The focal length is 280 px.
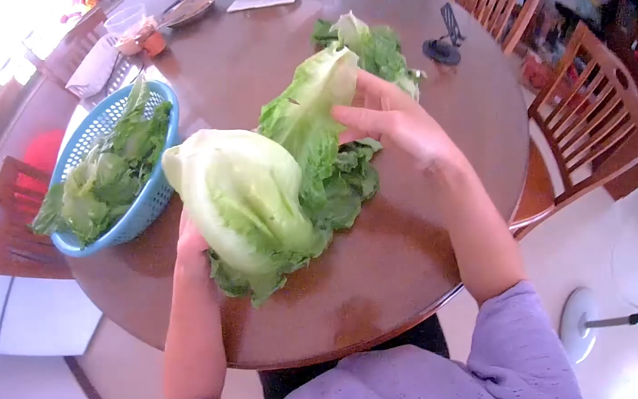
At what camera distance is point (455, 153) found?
9.43 inches

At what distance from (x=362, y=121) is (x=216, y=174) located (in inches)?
5.58

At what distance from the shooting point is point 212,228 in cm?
15.7

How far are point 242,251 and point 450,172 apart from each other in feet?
0.66

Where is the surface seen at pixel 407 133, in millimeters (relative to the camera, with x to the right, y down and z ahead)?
(78, -58, 230)

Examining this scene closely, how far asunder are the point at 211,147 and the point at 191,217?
1.70 inches

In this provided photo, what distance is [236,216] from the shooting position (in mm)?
161

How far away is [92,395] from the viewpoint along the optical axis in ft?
2.75

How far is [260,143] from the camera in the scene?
174 mm

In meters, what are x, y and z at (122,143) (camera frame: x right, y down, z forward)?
(-0.289, -0.095, 0.335)

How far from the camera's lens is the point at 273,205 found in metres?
0.17

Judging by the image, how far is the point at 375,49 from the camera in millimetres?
406

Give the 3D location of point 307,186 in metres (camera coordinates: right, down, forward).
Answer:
(-0.010, -0.012, 0.250)

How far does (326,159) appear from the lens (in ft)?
0.89

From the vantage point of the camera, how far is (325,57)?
0.23 m
